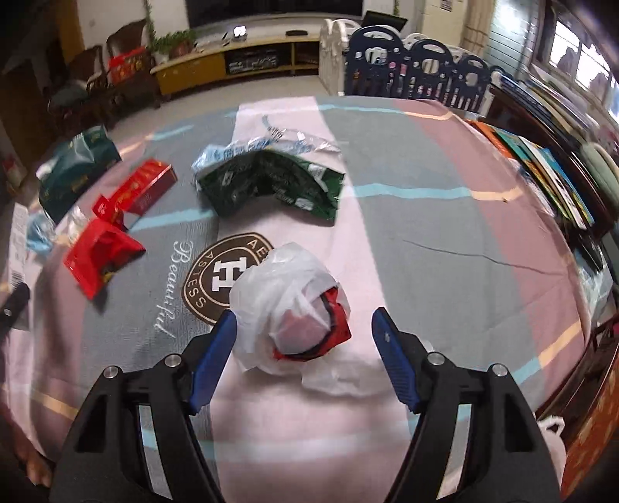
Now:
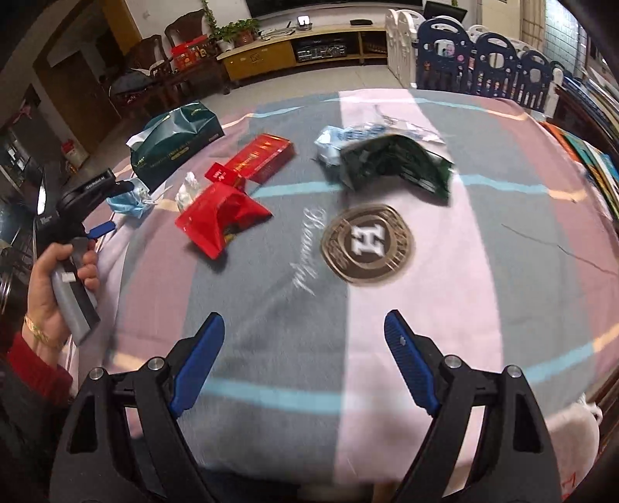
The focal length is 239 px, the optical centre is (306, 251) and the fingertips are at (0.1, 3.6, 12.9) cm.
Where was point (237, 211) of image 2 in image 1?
[111, 248]
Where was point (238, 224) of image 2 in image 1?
[114, 261]
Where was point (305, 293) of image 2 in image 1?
[166, 338]
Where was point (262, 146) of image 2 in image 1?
[145, 174]
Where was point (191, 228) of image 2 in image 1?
[75, 268]
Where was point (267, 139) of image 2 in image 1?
[151, 165]
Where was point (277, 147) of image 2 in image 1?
[157, 174]
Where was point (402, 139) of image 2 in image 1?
[270, 154]
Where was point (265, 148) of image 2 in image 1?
[147, 175]
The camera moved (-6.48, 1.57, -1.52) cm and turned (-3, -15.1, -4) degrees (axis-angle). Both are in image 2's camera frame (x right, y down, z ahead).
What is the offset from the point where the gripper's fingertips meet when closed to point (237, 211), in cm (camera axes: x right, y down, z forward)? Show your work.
In image 1: (111, 248)
Lens distortion: too large to triangulate
Depth by eye ≈ 22.6 cm
Right of the camera ≈ -6.8 cm
Down from the camera ≈ -3.9 cm
From the fingertips = (right, down, depth) - fingertips = (-6.8, -3.9, 22.6) - (0.1, 3.6, 12.9) = (-6.9, -7.5, 9.7) cm
Between the fingers? no
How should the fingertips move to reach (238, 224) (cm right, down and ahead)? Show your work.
In image 1: (114, 261)
Lens distortion: too large to triangulate
Depth by eye ≈ 23.1 cm
Right of the camera ≈ -6.8 cm
Down from the camera ≈ -2.7 cm
From the fingertips = (right, down, depth) - fingertips = (-6.8, -2.7, 23.1) - (0.1, 3.6, 12.9) = (-6.9, -6.3, 10.2) cm
Between the fingers? no
